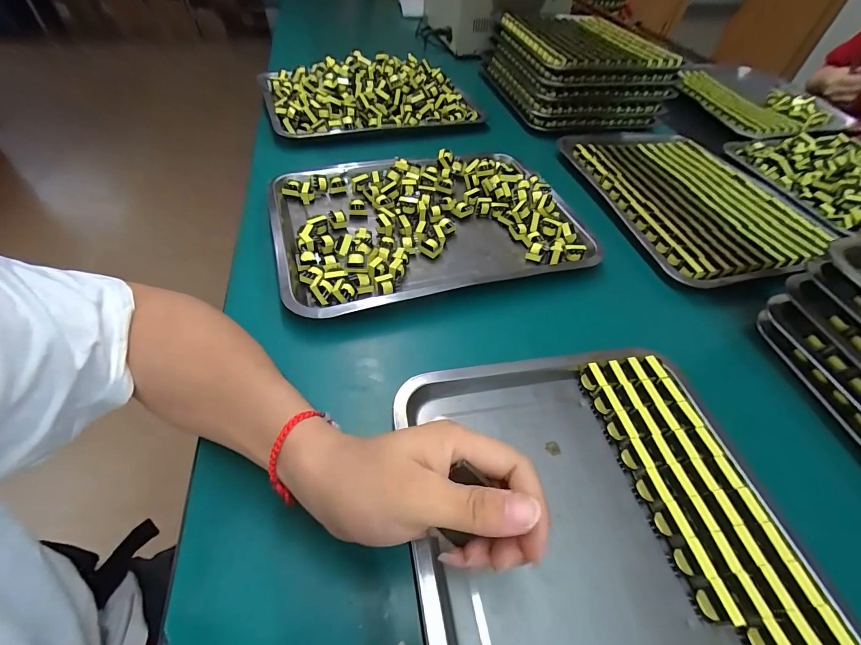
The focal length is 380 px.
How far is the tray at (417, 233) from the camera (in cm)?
48.9
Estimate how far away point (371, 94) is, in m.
0.67
